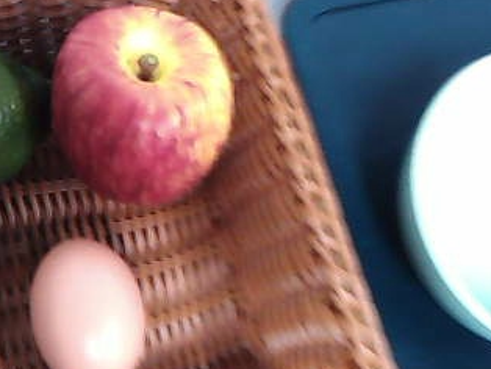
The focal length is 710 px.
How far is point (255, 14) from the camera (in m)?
0.286
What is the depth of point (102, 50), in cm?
25.5
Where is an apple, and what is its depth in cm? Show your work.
Pixel: (141, 77)
Endpoints: (142, 7), (142, 204)
Span in pixels = 204 - 7 = 197 px
True span ≈ 7.4 cm
Distance from the camera = focal length × true span / span in pixels = 710 × 7.4 / 197 = 26.7 cm
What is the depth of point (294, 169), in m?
0.276
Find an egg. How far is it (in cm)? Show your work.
Pixel: (88, 316)
Endpoints: (32, 316), (144, 316)
Span in pixels = 144 - 32 = 112 px
True span ≈ 4.2 cm
Distance from the camera = focal length × true span / span in pixels = 710 × 4.2 / 112 = 26.6 cm
